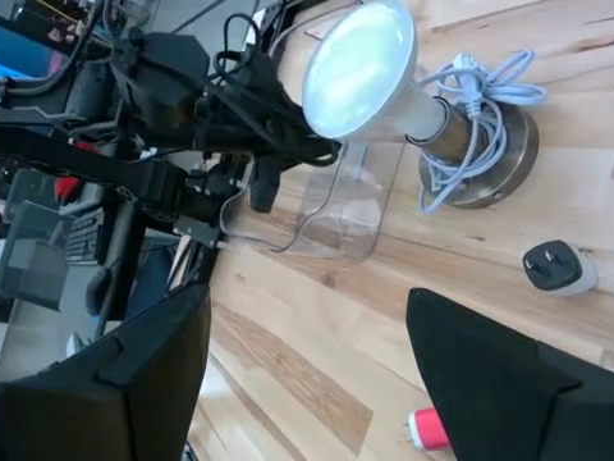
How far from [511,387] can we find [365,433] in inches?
14.29

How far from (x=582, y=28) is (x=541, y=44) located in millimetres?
29

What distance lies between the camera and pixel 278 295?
55.0 cm

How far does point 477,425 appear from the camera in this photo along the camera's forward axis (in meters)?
0.08

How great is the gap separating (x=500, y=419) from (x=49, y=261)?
1859 mm

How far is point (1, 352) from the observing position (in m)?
4.57

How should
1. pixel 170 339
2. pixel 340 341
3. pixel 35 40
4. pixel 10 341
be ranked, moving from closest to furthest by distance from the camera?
1. pixel 170 339
2. pixel 340 341
3. pixel 35 40
4. pixel 10 341

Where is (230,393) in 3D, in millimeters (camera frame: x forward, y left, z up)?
(571, 106, -227)

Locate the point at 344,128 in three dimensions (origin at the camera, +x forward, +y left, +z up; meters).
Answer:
(0.273, -0.024, 0.066)

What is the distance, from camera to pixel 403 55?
0.817ft

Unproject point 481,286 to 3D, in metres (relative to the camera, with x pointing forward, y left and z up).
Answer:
(0.351, -0.141, -0.045)

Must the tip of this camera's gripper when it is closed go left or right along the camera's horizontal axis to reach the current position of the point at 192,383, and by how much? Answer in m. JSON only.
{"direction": "left", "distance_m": 0.026}

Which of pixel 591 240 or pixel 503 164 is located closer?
pixel 591 240

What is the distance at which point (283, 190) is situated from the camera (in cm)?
60.3

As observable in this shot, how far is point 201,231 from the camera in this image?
71.5 centimetres

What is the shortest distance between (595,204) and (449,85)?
133mm

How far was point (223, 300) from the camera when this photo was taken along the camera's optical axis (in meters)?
0.65

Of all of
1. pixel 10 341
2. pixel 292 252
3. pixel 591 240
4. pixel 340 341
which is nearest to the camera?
pixel 591 240

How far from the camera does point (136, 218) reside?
0.98 m

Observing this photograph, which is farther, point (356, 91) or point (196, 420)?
point (196, 420)

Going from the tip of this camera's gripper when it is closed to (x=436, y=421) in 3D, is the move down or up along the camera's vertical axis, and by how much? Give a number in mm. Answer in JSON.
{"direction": "down", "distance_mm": 121}

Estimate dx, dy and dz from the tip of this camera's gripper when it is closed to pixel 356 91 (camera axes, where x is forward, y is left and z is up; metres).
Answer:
(0.154, -0.029, 0.106)

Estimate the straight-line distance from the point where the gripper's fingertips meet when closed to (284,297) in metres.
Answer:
0.44

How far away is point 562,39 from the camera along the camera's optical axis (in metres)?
0.35

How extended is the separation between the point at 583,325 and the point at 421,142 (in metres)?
0.17

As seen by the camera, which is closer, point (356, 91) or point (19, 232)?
point (356, 91)

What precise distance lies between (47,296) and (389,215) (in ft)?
5.23
